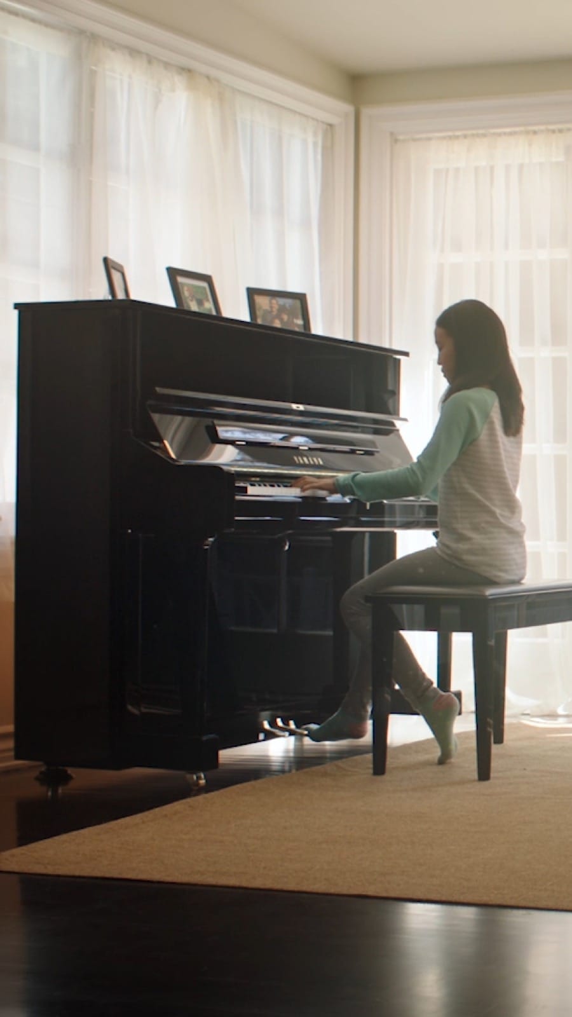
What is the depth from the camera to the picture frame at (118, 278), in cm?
406.6
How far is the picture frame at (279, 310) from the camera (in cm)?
493.0
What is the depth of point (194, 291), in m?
4.449
